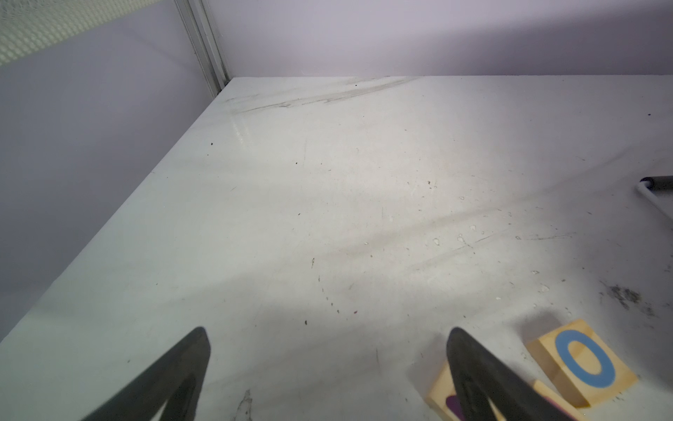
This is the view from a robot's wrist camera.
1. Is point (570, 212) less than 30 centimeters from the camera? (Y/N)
Y
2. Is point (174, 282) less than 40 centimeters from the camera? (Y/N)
Y
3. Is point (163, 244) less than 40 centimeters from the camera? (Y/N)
Y
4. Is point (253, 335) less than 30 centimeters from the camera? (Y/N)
Y
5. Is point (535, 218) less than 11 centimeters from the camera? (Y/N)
N
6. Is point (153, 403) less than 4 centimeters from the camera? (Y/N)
N
